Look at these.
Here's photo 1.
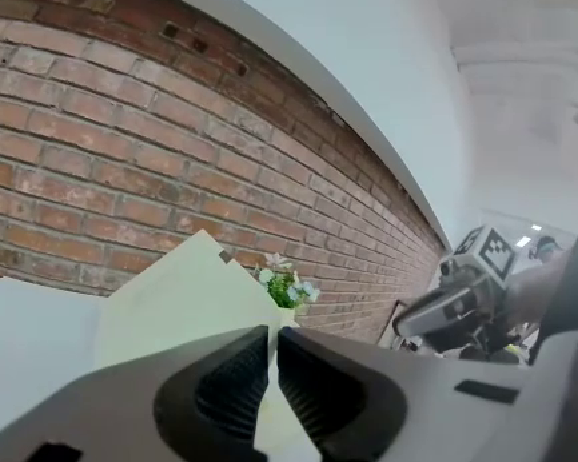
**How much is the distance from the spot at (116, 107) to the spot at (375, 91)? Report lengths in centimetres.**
69.3 cm

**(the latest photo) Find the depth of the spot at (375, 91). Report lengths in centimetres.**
53.8 cm

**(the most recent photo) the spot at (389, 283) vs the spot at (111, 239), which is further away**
the spot at (389, 283)

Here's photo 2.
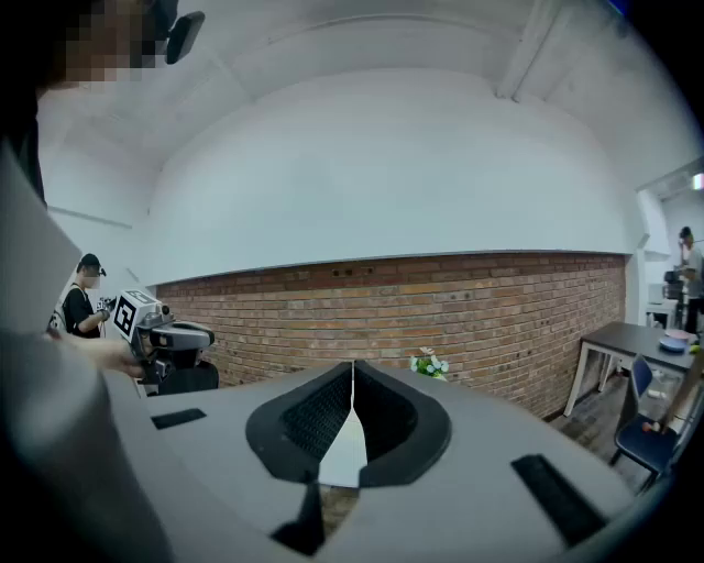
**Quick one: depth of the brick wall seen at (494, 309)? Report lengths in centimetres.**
79.6 cm

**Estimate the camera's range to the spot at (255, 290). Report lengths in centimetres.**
103.1 cm

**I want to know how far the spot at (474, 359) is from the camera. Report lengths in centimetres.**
80.2 cm

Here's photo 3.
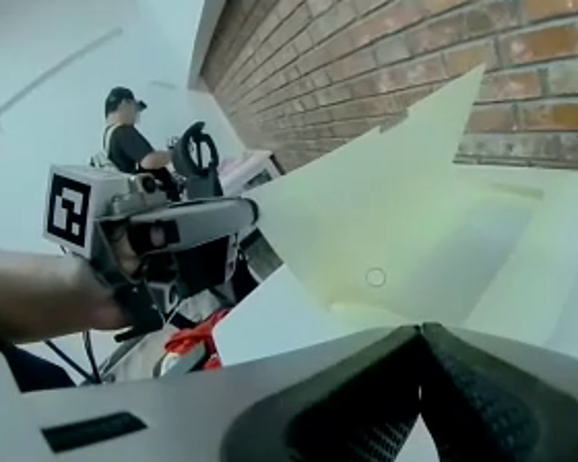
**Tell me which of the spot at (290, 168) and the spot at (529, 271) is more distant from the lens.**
the spot at (290, 168)

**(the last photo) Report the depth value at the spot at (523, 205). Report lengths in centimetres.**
38.9 cm

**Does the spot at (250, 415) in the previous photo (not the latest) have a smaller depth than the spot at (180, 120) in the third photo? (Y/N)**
Y

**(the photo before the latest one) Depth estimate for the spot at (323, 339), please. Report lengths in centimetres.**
94.6 cm

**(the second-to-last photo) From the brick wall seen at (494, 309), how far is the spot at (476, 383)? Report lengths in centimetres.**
47.3 cm

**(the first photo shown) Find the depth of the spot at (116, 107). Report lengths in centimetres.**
28.6 cm

